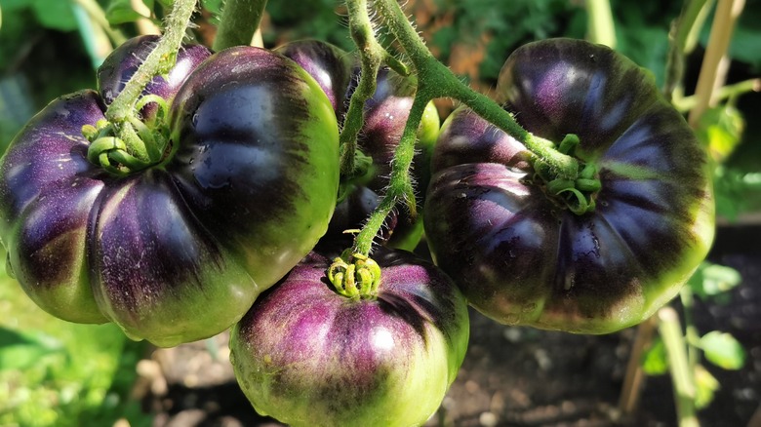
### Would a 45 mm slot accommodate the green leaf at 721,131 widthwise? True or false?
true

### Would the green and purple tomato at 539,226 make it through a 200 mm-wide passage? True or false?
true

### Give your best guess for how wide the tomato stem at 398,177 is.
6 mm

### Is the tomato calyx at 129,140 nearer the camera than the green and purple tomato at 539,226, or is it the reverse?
the tomato calyx

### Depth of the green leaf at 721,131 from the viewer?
526 mm

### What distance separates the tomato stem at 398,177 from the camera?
316 mm

